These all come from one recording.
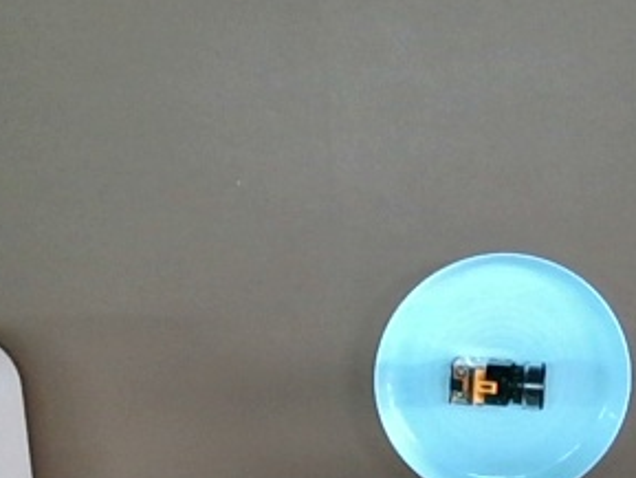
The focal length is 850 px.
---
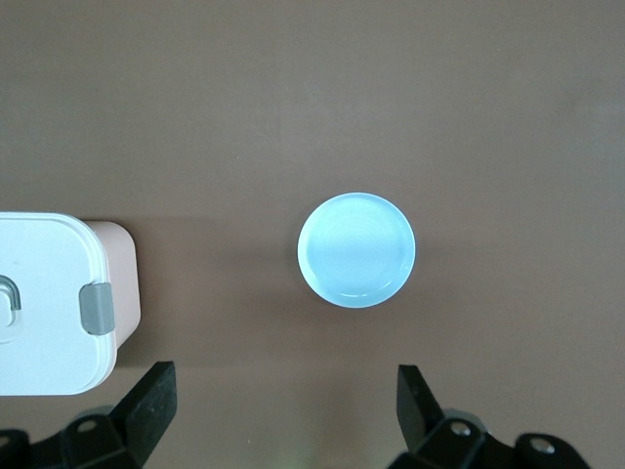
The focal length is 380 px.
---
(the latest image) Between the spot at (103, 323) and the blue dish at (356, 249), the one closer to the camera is the spot at (103, 323).
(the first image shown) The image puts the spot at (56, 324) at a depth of 653 millimetres.
